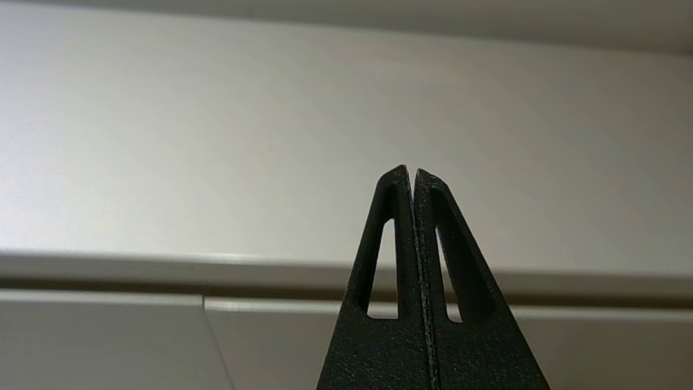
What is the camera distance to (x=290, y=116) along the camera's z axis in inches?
13.50

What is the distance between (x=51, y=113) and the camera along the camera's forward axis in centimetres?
33.0

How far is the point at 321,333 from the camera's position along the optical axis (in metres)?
0.318

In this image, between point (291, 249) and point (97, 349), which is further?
point (97, 349)

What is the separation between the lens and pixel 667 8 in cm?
44.3

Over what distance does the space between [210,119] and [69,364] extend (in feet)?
0.705

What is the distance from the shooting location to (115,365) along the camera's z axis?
1.154ft

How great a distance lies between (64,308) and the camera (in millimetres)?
296

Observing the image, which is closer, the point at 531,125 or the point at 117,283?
the point at 117,283

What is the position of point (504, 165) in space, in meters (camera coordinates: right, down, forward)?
(0.115, -0.022, 0.323)

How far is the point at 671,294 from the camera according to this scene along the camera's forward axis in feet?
0.946

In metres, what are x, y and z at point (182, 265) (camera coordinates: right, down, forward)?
(-0.094, 0.041, 0.267)

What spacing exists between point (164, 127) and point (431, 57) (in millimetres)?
232

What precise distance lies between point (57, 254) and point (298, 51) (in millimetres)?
242

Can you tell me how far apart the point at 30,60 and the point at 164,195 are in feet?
0.628

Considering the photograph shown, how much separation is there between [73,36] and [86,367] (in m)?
0.270

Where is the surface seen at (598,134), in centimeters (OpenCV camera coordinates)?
(20.4, -4.9, 35.2)

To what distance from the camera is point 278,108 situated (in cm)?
34.8

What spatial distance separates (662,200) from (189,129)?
0.342 metres

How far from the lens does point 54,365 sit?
35.5 cm

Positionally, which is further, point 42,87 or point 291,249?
point 42,87
